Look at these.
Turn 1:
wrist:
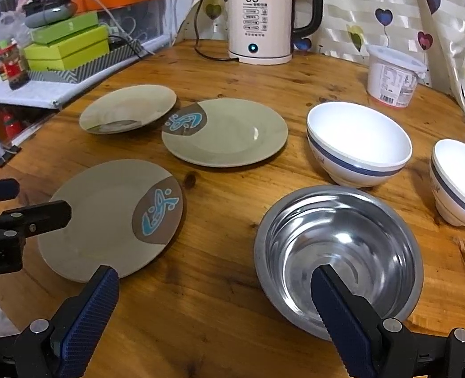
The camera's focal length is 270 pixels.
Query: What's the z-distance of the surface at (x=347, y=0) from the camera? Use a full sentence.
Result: Seen from the camera, the surface at (x=347, y=0) lies at a depth of 20.8 inches.
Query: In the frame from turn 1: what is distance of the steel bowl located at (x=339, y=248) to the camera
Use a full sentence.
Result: Seen from the camera, the steel bowl located at (x=339, y=248) lies at a depth of 8.6 inches.
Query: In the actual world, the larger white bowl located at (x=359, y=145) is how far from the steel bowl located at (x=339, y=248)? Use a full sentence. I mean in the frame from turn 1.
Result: The larger white bowl located at (x=359, y=145) and the steel bowl located at (x=339, y=248) sit about 5.0 inches from each other.
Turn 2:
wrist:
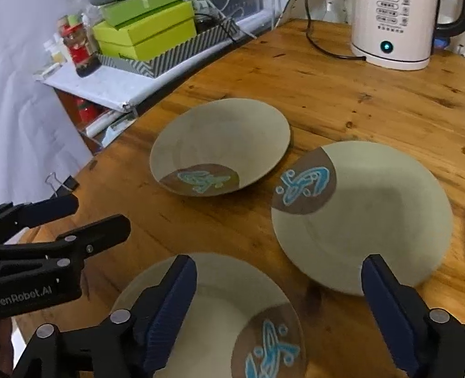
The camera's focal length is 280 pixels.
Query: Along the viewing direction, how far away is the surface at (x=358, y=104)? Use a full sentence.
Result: The surface at (x=358, y=104) lies at roughly 12.4 inches from the camera.
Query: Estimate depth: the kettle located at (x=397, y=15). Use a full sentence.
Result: The distance between the lens and the kettle located at (x=397, y=15) is 11.6 inches.
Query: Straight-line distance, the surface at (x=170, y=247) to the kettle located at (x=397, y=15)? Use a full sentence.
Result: distance from the surface at (x=170, y=247) to the kettle located at (x=397, y=15) is roughly 16.4 inches
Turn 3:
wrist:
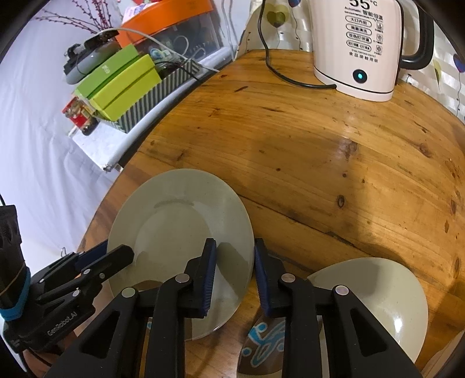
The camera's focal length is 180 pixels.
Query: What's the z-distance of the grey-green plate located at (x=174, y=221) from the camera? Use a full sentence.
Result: The grey-green plate located at (x=174, y=221) has a depth from the camera of 5.9 inches.
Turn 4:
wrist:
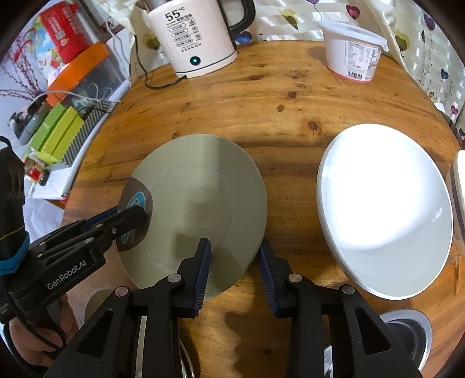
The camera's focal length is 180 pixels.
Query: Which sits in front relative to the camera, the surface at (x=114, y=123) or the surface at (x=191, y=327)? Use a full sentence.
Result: Looking at the surface at (x=114, y=123) and the surface at (x=191, y=327), what sits nearer the lens is the surface at (x=191, y=327).
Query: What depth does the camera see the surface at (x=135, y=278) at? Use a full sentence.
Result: In this image, the depth of the surface at (x=135, y=278) is roughly 5.0 inches.
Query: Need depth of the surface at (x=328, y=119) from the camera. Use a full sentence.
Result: The surface at (x=328, y=119) appears at a camera distance of 6.8 inches.
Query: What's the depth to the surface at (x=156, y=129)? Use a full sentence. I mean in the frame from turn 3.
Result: The photo places the surface at (x=156, y=129) at a depth of 10.0 inches.
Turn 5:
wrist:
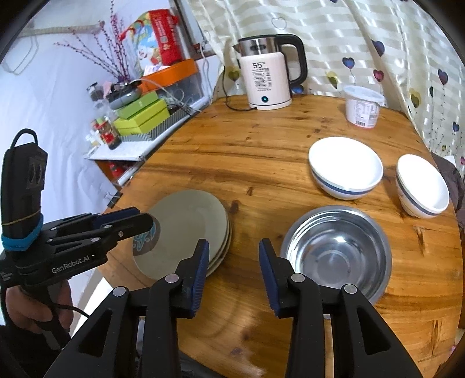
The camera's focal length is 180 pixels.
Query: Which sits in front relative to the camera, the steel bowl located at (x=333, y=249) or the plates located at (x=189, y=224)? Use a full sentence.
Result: Between the steel bowl located at (x=333, y=249) and the plates located at (x=189, y=224), the one more in the foreground is the steel bowl.
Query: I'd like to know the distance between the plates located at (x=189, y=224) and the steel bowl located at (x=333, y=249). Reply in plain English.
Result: Straight-line distance, the plates located at (x=189, y=224) to the steel bowl located at (x=333, y=249): 7.9 inches.
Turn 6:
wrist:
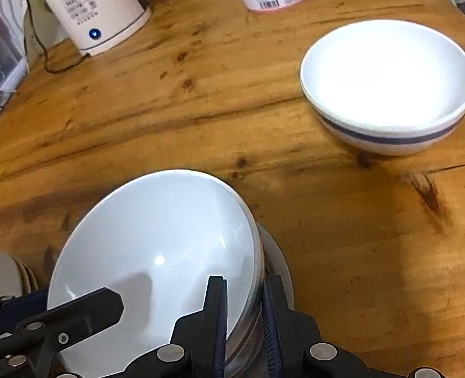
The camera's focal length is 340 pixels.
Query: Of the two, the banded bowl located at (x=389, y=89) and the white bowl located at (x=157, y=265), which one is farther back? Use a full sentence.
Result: Between the banded bowl located at (x=389, y=89) and the white bowl located at (x=157, y=265), the object deeper in the scene is the banded bowl.
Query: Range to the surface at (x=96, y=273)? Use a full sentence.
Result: Along the camera's viewing axis, the surface at (x=96, y=273) is 6.6 inches out.
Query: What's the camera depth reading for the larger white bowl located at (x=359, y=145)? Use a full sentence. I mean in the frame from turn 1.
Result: The estimated depth of the larger white bowl located at (x=359, y=145) from the camera is 11.0 inches.
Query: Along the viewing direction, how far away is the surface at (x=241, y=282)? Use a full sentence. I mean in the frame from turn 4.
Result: The camera is separated from the surface at (x=241, y=282) by 5.2 inches.
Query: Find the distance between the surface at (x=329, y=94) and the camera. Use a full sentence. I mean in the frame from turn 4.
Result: Measured from the camera, the surface at (x=329, y=94) is 7.5 inches away.
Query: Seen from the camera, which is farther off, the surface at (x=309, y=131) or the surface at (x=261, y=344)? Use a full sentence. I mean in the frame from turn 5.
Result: Out of the surface at (x=309, y=131) and the surface at (x=261, y=344), the one further from the camera is the surface at (x=309, y=131).
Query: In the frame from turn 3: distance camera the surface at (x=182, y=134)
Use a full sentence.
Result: From where the picture was taken, the surface at (x=182, y=134) is about 8.8 inches away.
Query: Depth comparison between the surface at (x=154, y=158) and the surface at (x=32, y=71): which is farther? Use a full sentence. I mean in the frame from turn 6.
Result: Of the surface at (x=154, y=158) and the surface at (x=32, y=71), the one with the larger depth is the surface at (x=32, y=71).
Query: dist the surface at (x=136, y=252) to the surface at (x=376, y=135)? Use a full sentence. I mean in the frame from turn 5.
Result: Between the surface at (x=136, y=252) and the surface at (x=376, y=135), the distance is 21.6 inches.
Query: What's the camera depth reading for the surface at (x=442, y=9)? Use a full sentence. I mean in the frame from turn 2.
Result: The camera depth at the surface at (x=442, y=9) is 12.5 inches.
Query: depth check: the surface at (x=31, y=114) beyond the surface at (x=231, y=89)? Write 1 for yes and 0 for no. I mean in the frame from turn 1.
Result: 1
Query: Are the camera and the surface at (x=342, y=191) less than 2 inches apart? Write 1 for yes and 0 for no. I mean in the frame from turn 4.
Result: 0
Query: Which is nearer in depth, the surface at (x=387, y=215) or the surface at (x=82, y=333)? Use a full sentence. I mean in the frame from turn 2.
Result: Between the surface at (x=387, y=215) and the surface at (x=82, y=333), the one closer to the camera is the surface at (x=82, y=333).
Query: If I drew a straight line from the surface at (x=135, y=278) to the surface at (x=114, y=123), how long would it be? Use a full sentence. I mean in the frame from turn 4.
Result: Going straight from the surface at (x=135, y=278) to the surface at (x=114, y=123) covers 13.8 inches.
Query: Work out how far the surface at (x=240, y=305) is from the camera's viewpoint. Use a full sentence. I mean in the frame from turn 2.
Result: The surface at (x=240, y=305) has a depth from the camera of 7.5 inches.
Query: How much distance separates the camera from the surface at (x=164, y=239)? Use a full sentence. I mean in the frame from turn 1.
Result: The surface at (x=164, y=239) sits 8.5 inches from the camera.
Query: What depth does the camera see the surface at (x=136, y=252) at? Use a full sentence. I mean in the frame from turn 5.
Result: The camera sees the surface at (x=136, y=252) at a depth of 8.8 inches.
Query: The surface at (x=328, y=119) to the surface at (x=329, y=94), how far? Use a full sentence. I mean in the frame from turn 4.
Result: The vector from the surface at (x=328, y=119) to the surface at (x=329, y=94) has a length of 2.3 inches.
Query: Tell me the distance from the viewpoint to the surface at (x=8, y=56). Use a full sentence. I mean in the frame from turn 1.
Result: The range from the camera to the surface at (x=8, y=56) is 20.1 inches.
